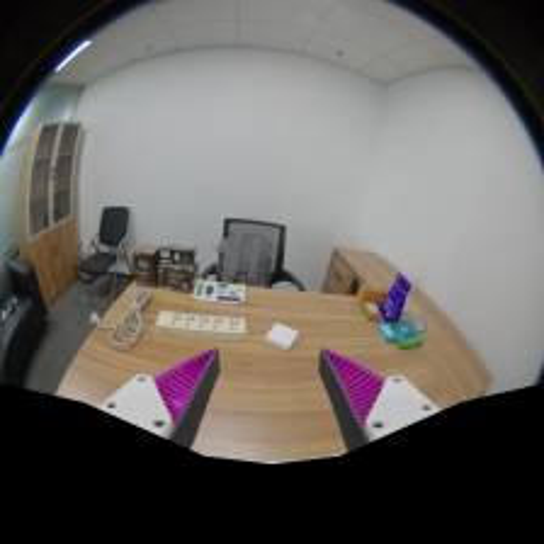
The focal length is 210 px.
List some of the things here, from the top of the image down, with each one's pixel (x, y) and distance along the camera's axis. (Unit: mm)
1. black office chair: [275, 234], 1391 mm
2. black office chair: [105, 251], 1732 mm
3. brown cardboard box: [168, 253], 684 mm
4. gray backpack: [244, 258], 1232 mm
5. brown cardboard box: [146, 258], 673 mm
6. brown cardboard box: [171, 275], 715 mm
7. wooden cabinet: [341, 278], 1467 mm
8. orange box: [365, 295], 866 mm
9. purple box: [392, 307], 759 mm
10. white power strip: [168, 321], 546 mm
11. coiled white cable: [129, 329], 512 mm
12. green packet: [406, 336], 661 mm
13. white square box: [280, 336], 596 mm

